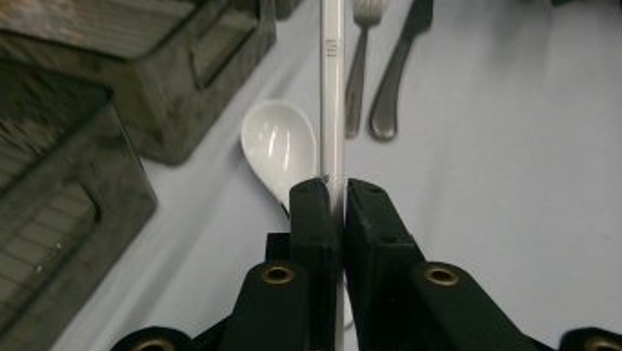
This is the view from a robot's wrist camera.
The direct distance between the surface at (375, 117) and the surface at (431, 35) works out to 11.5 centimetres.
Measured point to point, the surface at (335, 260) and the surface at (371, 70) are 24.4 centimetres apart.
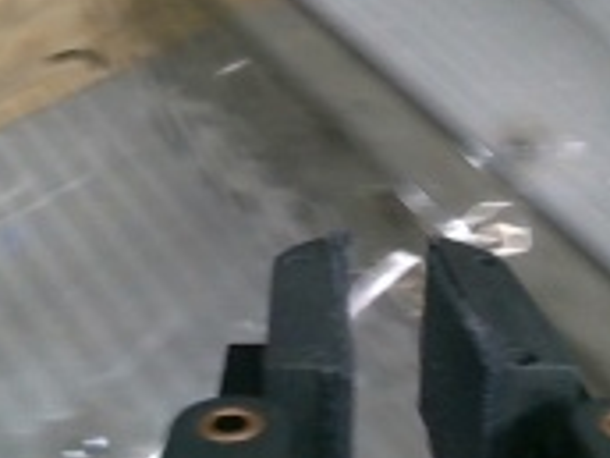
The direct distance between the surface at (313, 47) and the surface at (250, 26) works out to 1.8 centimetres.
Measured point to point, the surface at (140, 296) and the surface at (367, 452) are 7.9 centimetres apart.
